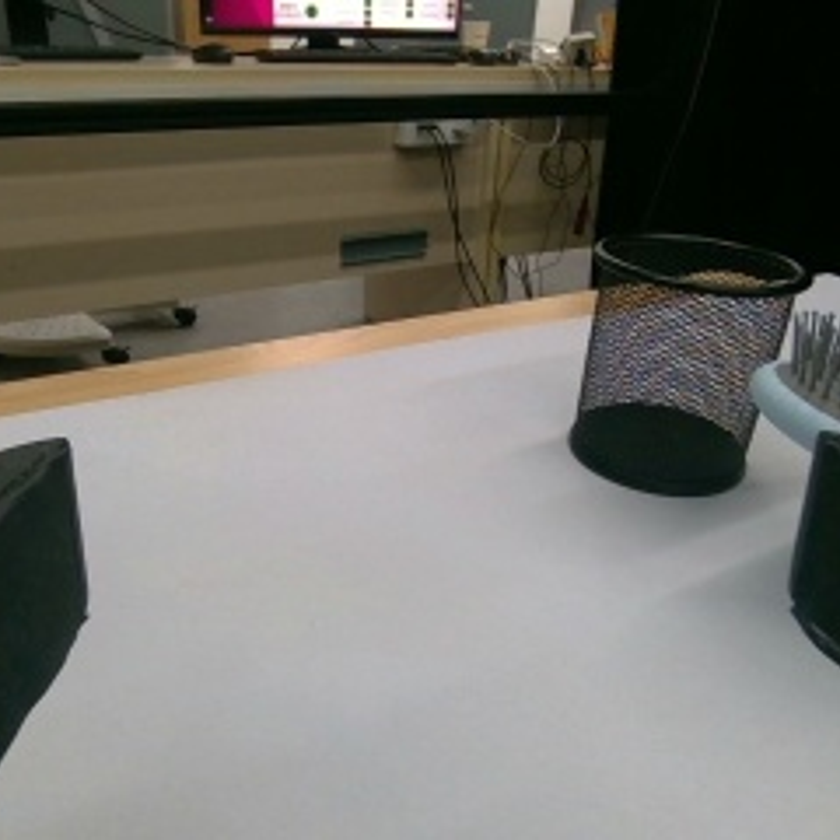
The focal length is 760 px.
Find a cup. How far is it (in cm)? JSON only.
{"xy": [698, 292], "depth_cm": 29.7}
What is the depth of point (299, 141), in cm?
146.5
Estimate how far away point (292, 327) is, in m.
2.257
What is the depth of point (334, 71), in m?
1.471
